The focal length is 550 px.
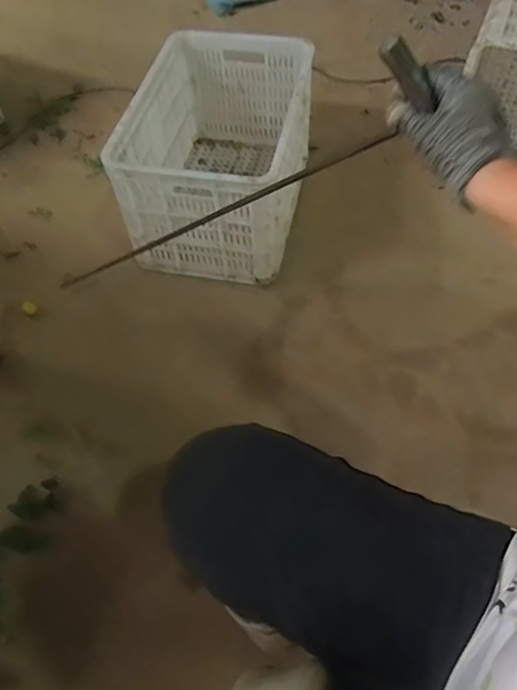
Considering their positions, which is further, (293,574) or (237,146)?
(237,146)

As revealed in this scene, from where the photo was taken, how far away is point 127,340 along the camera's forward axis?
44.81 inches

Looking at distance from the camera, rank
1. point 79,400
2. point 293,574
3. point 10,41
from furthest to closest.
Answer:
point 10,41 > point 79,400 > point 293,574

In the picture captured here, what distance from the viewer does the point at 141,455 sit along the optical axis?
3.615ft

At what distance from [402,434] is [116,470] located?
0.564 meters

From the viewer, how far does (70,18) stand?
2.010 m

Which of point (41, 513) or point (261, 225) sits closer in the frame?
point (41, 513)

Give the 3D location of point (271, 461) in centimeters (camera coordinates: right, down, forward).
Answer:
(1.2, 10.9, 51.9)

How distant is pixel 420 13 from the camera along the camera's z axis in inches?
70.99

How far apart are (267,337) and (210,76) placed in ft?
2.355

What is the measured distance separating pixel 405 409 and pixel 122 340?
0.585m

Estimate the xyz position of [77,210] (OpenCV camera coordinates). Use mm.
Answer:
(-463, -345, 1419)

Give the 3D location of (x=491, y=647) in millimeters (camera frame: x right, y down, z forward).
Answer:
(178, 232, 425)

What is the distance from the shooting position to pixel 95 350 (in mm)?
1146

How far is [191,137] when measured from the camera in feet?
5.052

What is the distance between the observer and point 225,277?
1.268 metres

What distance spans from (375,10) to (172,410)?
150.2cm

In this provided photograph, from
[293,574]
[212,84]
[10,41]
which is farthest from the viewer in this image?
[10,41]

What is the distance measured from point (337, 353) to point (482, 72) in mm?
925

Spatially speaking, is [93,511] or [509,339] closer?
[93,511]

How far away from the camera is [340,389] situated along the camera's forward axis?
1.122 m

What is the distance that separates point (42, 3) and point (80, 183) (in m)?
1.081

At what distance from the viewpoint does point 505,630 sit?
427 mm
